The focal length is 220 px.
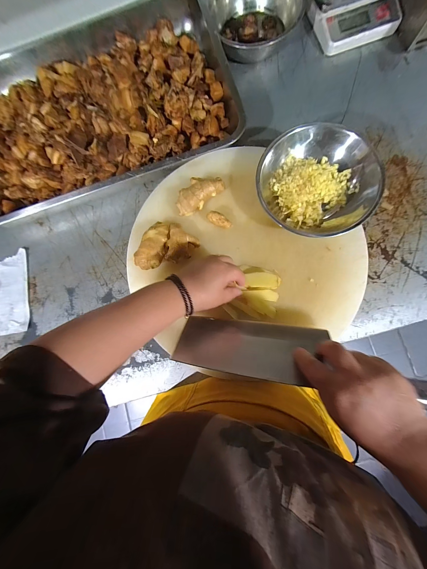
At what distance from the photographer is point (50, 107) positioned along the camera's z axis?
1.457ft

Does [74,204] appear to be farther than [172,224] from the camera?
Yes

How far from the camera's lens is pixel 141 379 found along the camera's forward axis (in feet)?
1.42

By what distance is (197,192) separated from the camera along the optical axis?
38.3 centimetres

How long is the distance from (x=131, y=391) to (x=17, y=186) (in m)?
0.50

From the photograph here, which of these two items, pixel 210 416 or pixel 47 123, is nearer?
pixel 210 416

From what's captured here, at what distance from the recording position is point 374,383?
20.5 centimetres

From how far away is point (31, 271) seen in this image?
482 millimetres

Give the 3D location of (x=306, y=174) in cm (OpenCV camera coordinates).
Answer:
(16.1, -19.0, 37.9)

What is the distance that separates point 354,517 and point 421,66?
0.76 m

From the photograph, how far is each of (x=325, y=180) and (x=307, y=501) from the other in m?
0.42

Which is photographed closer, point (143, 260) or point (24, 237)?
point (143, 260)

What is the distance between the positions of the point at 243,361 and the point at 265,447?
0.457ft

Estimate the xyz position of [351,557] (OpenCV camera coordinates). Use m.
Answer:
(0.084, 0.167, 0.134)

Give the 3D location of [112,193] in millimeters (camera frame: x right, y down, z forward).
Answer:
(-227, -205, 490)

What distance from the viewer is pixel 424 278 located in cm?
40.3

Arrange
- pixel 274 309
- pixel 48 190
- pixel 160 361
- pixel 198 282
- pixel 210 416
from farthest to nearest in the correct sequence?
pixel 48 190, pixel 160 361, pixel 274 309, pixel 198 282, pixel 210 416

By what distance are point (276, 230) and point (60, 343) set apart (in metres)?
0.36

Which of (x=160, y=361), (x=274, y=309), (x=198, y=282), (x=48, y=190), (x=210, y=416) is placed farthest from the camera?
(x=48, y=190)

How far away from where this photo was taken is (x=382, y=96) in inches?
17.86

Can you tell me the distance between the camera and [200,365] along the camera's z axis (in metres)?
0.31

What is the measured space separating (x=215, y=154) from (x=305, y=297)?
0.32 m

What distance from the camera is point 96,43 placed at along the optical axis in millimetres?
510
